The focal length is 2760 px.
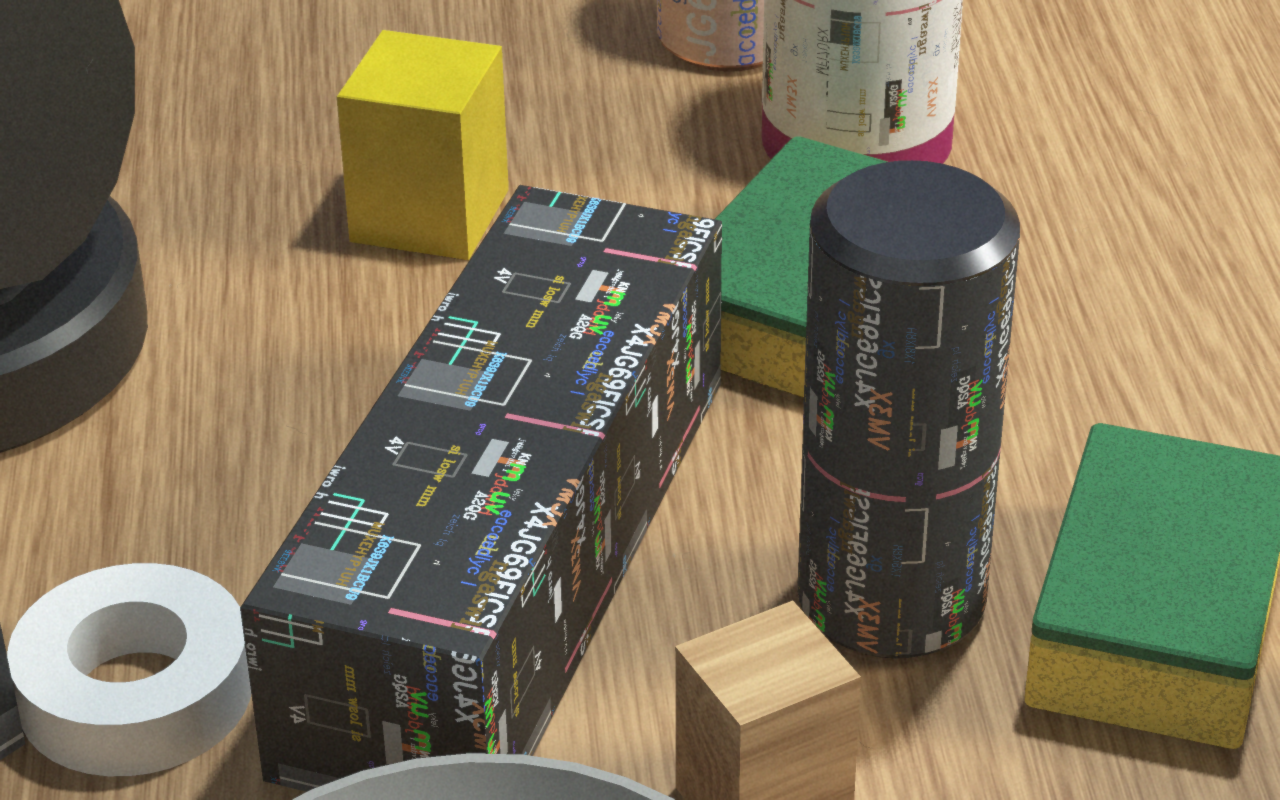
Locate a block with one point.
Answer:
[424,144]

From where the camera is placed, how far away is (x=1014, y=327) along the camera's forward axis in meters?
0.88

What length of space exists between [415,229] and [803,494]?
0.714ft

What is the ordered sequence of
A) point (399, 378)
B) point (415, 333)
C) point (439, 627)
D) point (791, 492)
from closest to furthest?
point (439, 627), point (399, 378), point (791, 492), point (415, 333)

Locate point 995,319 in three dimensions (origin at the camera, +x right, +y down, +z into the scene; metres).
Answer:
(0.090, -0.020, 0.696)

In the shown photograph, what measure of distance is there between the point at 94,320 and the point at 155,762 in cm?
16.5

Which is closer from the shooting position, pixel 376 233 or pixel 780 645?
pixel 780 645

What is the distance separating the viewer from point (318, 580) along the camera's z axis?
2.278ft

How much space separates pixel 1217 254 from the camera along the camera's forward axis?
913 mm

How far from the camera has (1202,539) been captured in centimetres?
75.1

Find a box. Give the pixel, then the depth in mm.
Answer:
[489,495], 720 mm

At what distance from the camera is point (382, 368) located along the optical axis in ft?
2.85

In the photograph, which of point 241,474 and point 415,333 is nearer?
point 241,474

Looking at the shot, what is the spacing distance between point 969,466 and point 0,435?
11.73 inches

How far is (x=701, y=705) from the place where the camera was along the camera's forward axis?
2.261ft

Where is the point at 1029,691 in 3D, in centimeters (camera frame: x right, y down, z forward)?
(10.4, 7.8, 74.0)

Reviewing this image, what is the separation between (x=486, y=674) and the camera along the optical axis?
0.68 m

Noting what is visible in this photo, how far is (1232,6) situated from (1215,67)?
46 mm

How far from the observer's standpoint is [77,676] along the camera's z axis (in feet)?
2.40
